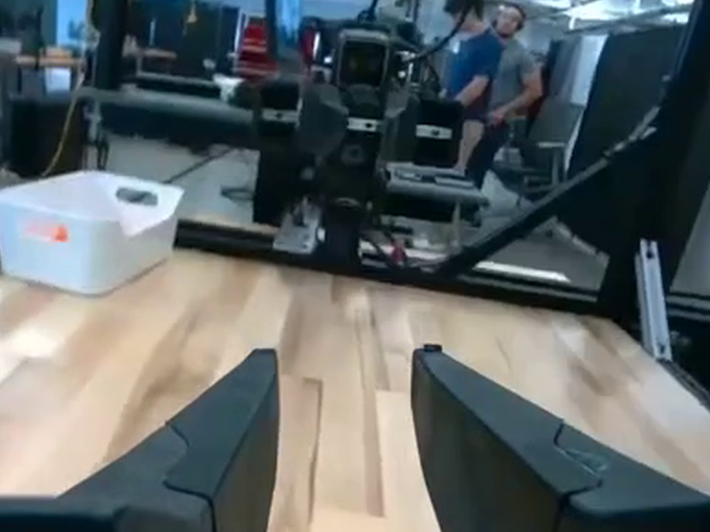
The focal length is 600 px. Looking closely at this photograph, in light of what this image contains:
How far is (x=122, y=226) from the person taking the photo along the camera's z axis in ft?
1.86

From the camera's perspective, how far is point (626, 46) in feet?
14.91

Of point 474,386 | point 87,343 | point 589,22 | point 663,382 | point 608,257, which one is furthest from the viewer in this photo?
point 589,22

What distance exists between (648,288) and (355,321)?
36.5 cm

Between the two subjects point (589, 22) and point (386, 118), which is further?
point (589, 22)

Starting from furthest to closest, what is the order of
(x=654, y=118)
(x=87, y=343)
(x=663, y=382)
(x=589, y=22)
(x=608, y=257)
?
(x=589, y=22)
(x=608, y=257)
(x=654, y=118)
(x=663, y=382)
(x=87, y=343)

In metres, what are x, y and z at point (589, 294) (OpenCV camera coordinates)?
(0.305, 0.038, 0.812)

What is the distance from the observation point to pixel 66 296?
21.75 inches

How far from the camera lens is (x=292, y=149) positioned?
1.756 feet

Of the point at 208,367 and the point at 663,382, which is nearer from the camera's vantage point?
the point at 208,367

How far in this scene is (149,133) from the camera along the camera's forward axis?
3.553 feet

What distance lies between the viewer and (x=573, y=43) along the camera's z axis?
4675 mm

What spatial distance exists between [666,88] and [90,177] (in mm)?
691

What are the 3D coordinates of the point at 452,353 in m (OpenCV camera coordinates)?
(0.094, 0.086, 0.601)

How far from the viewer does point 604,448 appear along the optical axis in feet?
0.23

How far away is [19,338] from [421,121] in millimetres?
395

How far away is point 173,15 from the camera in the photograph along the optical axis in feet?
13.70

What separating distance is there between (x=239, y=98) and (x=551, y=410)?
938 mm

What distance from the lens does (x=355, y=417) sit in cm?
45.5

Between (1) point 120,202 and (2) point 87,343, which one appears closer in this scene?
(2) point 87,343

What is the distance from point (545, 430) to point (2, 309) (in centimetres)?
54.7

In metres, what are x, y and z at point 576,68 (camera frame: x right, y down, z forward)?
(1.673, -1.502, 4.715)

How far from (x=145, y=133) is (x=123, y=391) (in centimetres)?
77.6
